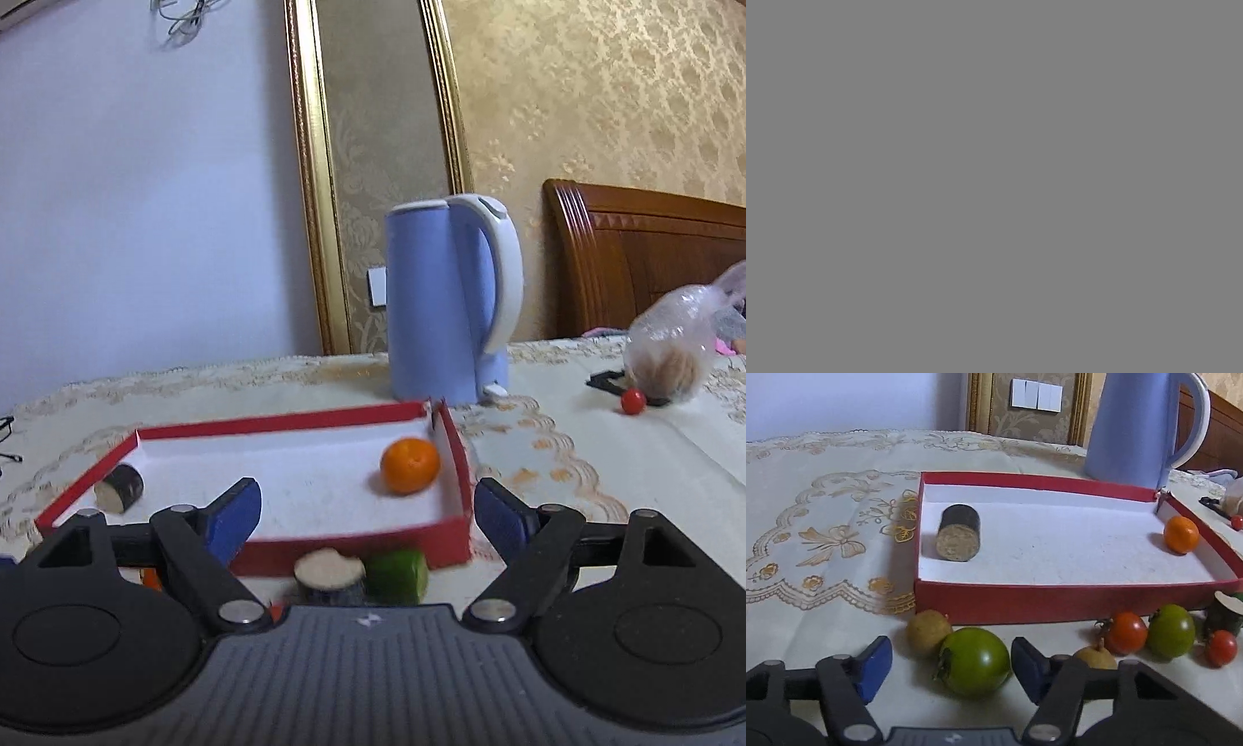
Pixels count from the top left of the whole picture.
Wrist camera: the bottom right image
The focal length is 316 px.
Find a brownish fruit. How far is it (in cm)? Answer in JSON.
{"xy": [928, 633], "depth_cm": 16.2}
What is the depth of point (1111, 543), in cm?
28.9
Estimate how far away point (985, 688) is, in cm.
14.1
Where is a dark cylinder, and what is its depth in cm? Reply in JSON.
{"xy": [960, 533], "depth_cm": 23.4}
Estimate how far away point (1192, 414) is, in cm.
91.5
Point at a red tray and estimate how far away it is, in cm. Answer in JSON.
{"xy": [1046, 601], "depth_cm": 18.4}
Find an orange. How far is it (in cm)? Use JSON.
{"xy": [1181, 534], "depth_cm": 27.0}
